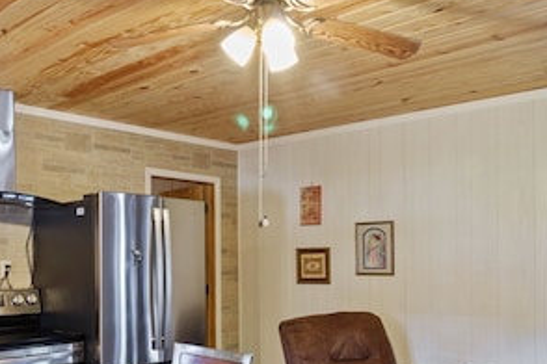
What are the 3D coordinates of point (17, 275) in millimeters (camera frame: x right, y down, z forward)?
(-1794, 653, 4013)

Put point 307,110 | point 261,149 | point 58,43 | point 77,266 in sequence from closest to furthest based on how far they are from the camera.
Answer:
point 58,43, point 77,266, point 307,110, point 261,149

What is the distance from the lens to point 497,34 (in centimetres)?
313

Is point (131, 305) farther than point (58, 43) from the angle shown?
Yes

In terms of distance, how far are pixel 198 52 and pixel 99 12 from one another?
0.63 metres

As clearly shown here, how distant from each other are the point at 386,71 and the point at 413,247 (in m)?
1.55

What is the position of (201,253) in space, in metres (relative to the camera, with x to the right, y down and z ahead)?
(-0.54, 0.54, 4.41)

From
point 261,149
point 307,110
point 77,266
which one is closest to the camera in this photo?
point 77,266

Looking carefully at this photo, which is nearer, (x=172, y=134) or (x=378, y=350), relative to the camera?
(x=378, y=350)

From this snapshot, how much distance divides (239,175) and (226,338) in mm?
1559

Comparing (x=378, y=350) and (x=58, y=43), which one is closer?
(x=58, y=43)

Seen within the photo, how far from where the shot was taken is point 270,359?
533 cm

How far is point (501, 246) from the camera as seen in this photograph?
13.9 feet

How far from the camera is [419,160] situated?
465cm

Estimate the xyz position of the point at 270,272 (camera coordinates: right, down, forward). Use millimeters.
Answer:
(-33, 833, 5445)

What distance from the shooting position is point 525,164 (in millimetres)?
4180

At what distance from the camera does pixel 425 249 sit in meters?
4.55

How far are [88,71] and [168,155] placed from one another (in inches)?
68.8

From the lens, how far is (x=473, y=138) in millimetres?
4426

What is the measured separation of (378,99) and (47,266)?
255 centimetres

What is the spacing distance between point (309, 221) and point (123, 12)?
114 inches

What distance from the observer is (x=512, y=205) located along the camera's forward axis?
4.21 metres

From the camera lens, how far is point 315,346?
13.0ft
